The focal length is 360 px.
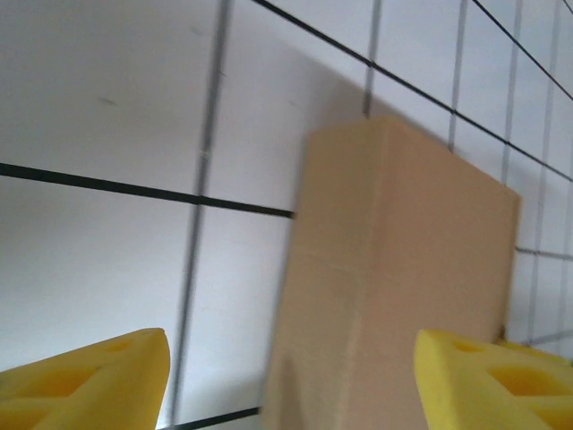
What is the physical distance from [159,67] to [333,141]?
84 mm

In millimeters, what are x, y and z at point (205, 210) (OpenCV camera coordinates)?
(-35, -3, 157)

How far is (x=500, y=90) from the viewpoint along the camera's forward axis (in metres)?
0.327

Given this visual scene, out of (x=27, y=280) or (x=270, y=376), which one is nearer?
(x=27, y=280)

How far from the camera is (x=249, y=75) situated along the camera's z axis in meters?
0.168

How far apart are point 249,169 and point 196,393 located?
4.12 inches

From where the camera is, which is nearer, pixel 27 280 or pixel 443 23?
pixel 27 280

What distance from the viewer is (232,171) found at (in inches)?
6.47

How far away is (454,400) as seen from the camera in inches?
2.90

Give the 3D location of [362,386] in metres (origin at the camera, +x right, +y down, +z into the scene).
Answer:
(0.033, 0.072, 0.149)

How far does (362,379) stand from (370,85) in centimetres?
16.7

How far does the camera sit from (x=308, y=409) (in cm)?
15.7

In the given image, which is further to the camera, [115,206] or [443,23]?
[443,23]

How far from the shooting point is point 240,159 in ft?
0.547

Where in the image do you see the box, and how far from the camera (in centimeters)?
(403,269), 16.2 centimeters

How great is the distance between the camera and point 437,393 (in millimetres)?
81

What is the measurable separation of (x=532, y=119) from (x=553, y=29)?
0.119m

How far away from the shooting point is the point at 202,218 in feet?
0.514
